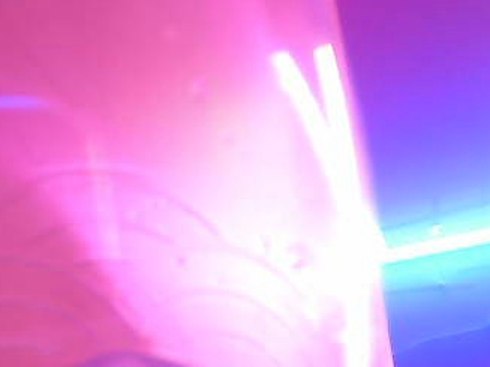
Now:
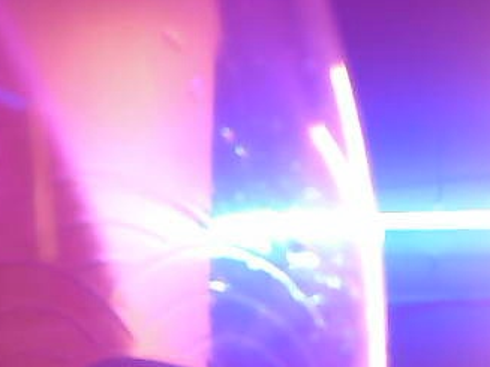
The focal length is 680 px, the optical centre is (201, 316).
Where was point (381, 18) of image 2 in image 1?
out of view
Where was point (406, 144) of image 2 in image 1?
out of view
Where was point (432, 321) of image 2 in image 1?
out of view
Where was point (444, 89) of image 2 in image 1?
out of view
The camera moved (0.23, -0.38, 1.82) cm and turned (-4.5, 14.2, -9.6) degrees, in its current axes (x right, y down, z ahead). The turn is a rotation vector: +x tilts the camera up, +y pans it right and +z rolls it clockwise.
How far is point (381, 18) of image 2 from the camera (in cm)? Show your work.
Match in image 1: out of view, so can't triangulate
Depth ≈ 164.1 cm
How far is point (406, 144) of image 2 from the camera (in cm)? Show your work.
Match in image 1: out of view, so can't triangulate
Depth ≈ 162.9 cm
